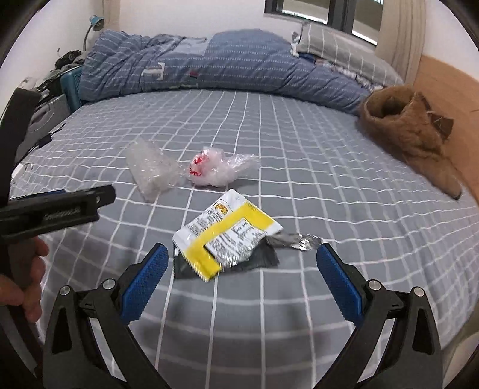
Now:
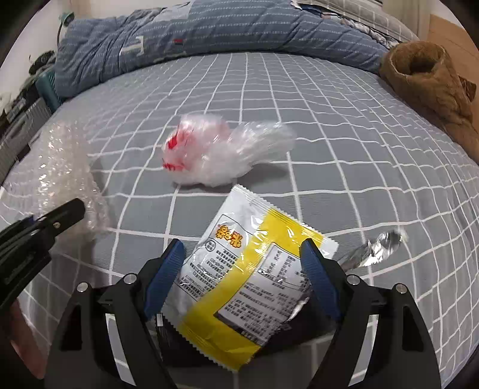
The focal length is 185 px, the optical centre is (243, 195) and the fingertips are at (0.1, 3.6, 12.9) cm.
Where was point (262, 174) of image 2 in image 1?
[243, 183]
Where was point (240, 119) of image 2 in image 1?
[234, 152]
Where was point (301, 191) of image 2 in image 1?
[263, 195]
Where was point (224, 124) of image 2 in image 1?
[224, 154]
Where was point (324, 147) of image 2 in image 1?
[284, 173]
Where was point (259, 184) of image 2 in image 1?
[240, 187]
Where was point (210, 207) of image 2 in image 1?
[214, 197]
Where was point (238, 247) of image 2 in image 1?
[224, 214]
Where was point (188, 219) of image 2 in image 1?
[200, 202]
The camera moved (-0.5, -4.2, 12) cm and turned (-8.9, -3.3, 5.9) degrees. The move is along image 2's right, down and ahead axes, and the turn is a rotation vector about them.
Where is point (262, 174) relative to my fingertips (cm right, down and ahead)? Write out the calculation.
Same point in image 1: (243, 183)
Lens distortion: too large to triangulate
Estimated depth ≈ 16.0 cm
Right of the camera = (x - centre x) · depth / focal length = (262 - 243) · 16.0 / 185 = 1.6 cm
Down from the camera = (y - centre y) · depth / focal length = (174 - 195) · 16.0 / 185 = -1.8 cm
Offset = (right, down, depth) - fingertips = (1.6, -1.8, 16.0) - (0.1, 3.6, 12.9) = (1.5, -5.4, 3.1) cm
If I closed now, would that point be between the fingertips? no
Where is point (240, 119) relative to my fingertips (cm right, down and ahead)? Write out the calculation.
Same point in image 1: (234, 152)
Lens distortion: small
With the camera's turn undone = (234, 152) rotated by (8.9, 3.3, -5.9) degrees = (238, 121)
Parallax in x = 238 - 240 = -2 px, too small to triangulate
Estimated depth ≈ 21.8 cm
Right of the camera ≈ -0.4 cm
Down from the camera ≈ -9.5 cm
Offset = (right, down, depth) - fingertips = (-0.4, -9.5, 21.8) - (0.1, 3.6, 12.9) = (-0.5, -13.1, 8.9) cm
If I closed now, would that point be between the fingertips? no
